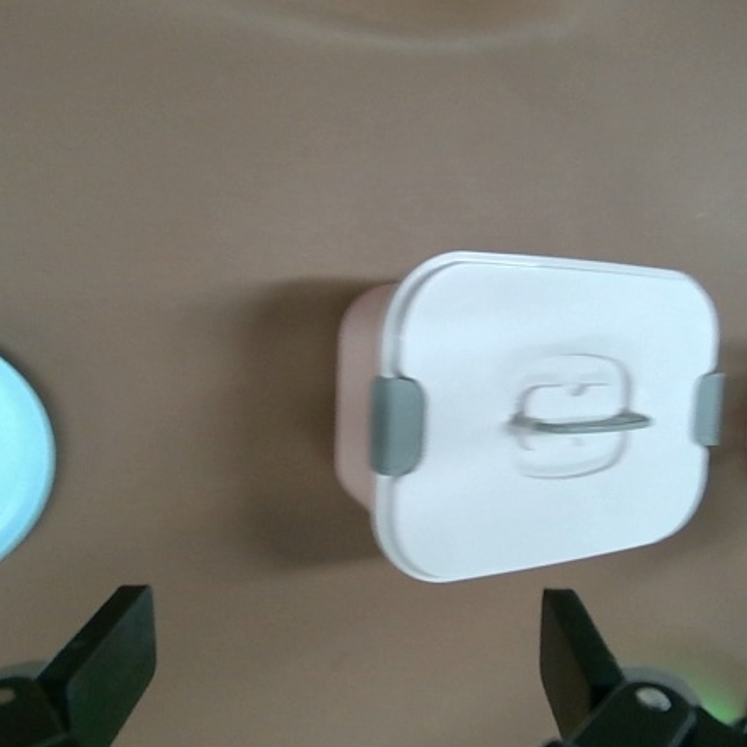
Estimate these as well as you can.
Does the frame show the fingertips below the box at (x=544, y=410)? Yes.
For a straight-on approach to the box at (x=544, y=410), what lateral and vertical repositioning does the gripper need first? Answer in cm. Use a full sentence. In the plane at right angles to the fingers, the tool must move to align with the box at (x=544, y=410) by 12.7 cm to the right and 0.8 cm up.
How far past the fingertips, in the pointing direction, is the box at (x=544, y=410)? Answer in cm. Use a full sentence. The forward distance from the fingertips along the gripper's axis to the box at (x=544, y=410) is 32.9 cm.
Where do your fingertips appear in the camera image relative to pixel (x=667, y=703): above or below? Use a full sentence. In the camera image, the fingertips are above pixel (x=667, y=703).
